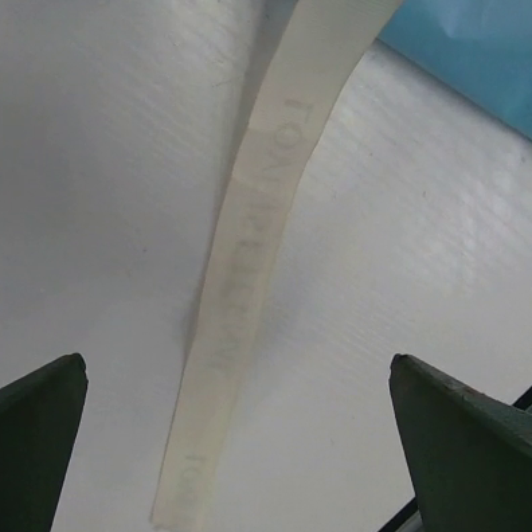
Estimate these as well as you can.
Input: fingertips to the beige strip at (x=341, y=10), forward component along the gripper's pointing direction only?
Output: Approximately 73 mm.
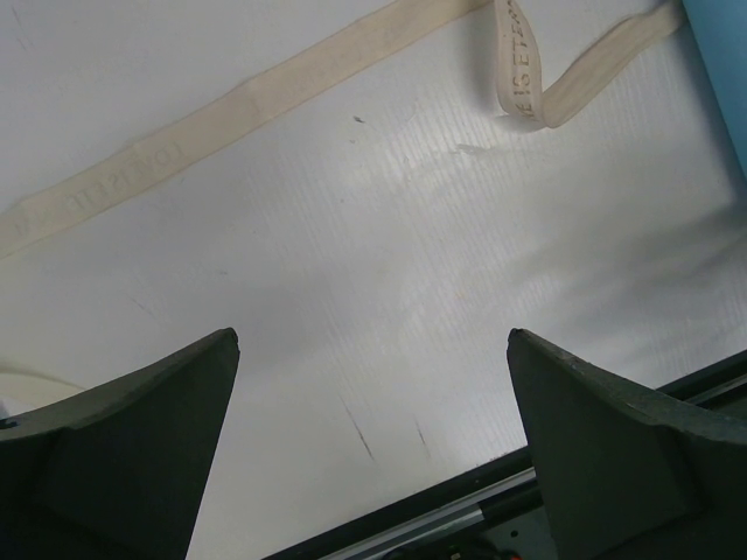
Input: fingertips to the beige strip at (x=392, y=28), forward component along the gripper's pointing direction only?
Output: Approximately 211 mm.
